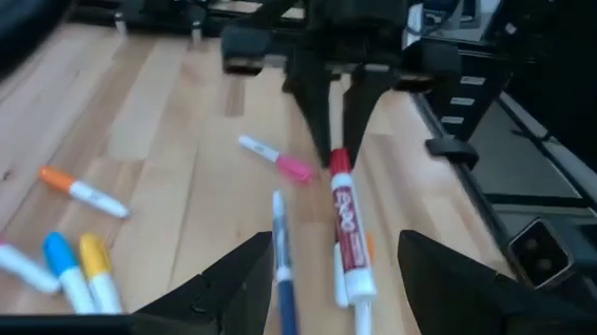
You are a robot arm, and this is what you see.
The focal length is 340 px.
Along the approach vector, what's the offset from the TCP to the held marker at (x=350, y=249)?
Approximately 91 millimetres.
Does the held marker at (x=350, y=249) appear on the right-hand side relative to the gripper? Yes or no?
Yes.
